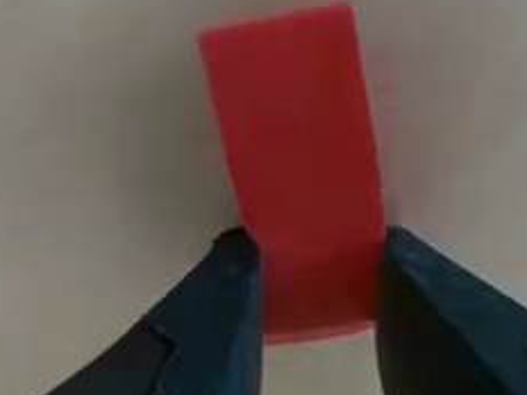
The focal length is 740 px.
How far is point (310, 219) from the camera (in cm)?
9.2
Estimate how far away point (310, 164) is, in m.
0.090
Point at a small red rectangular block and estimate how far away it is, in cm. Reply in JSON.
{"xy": [282, 60], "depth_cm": 8.7}
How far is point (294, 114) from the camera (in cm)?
8.9
